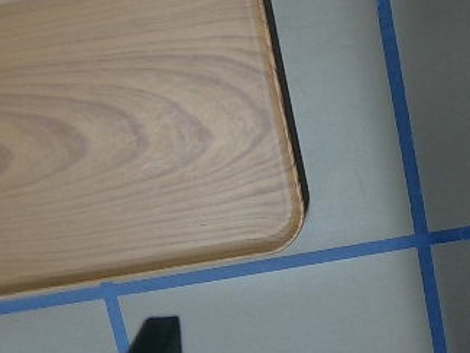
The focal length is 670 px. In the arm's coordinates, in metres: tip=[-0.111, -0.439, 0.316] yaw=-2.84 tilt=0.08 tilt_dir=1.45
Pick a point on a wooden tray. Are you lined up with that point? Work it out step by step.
Wooden tray: at (83, 128)
Where the gripper would land: (361, 90)
Offset right in the picture ~ -0.202 m
Offset up in the picture ~ -0.028 m
Picture right, in the arm's axes = (cos(yaw), sin(yaw)) = (cos(-2.84), sin(-2.84)) = (-0.955, -0.297)
Picture up, in the arm's axes = (-sin(yaw), cos(yaw)) = (0.297, -0.955)
Move = offset right * picture right + offset up * picture up = -0.202 * (-0.955, -0.297) + (-0.028) * (0.297, -0.955) = (0.185, 0.087) m
Goal = tip + move = (-0.111, -0.439) + (0.185, 0.087) = (0.074, -0.352) m
Distance to move = sqrt(0.185**2 + 0.087**2) = 0.204 m
Lined up (within 0.02 m)? 0.204 >= 0.02, so no
